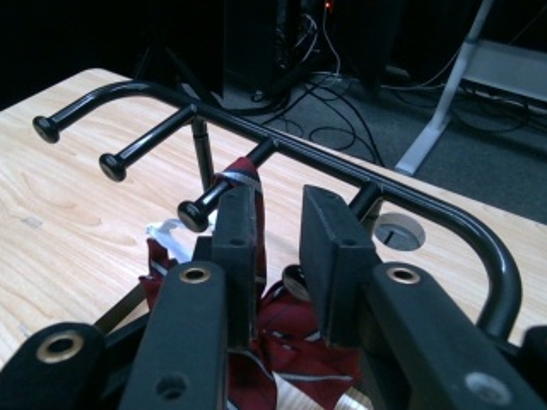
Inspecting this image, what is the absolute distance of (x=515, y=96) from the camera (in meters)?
1.68

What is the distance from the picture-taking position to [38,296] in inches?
12.02

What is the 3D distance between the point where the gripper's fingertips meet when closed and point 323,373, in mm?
143

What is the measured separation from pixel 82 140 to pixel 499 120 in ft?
5.64

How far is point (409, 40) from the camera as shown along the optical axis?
177.8 cm

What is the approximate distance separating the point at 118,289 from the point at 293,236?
16.5 cm

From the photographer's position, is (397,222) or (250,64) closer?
(397,222)

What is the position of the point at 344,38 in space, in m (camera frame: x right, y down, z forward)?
(0.317, -0.750, 1.693)

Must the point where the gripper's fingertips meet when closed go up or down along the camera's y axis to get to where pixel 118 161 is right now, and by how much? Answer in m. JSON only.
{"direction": "up", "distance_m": 0.024}

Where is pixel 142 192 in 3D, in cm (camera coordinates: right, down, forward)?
(-14.3, -1.4, 39.7)

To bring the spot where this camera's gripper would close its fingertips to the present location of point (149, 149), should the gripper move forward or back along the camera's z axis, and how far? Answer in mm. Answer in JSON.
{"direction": "forward", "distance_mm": 40}

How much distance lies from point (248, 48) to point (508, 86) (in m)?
0.96

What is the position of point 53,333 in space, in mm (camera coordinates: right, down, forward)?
(-35, 20, 56)

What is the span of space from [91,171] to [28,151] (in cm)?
10.3

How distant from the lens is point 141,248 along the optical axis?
34.4 centimetres

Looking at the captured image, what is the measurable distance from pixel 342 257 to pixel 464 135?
169.5cm

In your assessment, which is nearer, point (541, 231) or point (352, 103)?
point (541, 231)

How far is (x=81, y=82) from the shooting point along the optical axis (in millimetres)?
571

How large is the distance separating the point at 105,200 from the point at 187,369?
37.9cm

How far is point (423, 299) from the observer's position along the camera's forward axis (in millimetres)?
64

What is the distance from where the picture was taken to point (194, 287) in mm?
67

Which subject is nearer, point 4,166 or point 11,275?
point 11,275

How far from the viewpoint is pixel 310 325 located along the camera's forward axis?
183mm

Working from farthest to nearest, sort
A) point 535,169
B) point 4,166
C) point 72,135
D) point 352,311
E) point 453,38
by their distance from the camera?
point 453,38, point 535,169, point 72,135, point 4,166, point 352,311

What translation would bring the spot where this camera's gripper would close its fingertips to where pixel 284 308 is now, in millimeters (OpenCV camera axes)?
(5, 45, 74)

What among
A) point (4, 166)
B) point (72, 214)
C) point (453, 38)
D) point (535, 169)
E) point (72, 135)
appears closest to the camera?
point (72, 214)

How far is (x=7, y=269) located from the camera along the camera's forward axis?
32.4 cm
